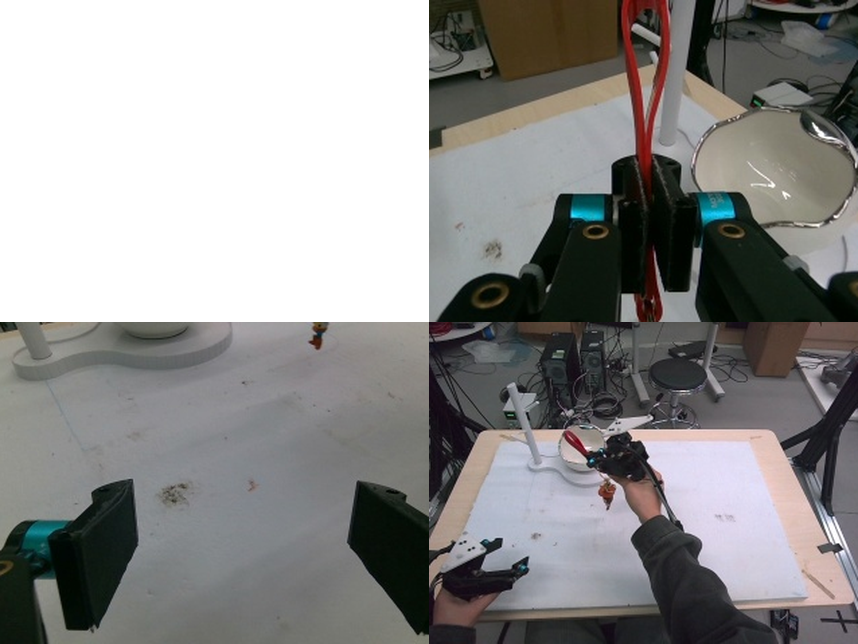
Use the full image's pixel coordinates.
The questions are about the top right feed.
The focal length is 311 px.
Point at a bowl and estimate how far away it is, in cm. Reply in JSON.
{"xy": [780, 192], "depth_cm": 29.9}
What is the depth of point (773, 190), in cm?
30.3
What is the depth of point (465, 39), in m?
1.868
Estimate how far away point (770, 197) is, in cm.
30.4
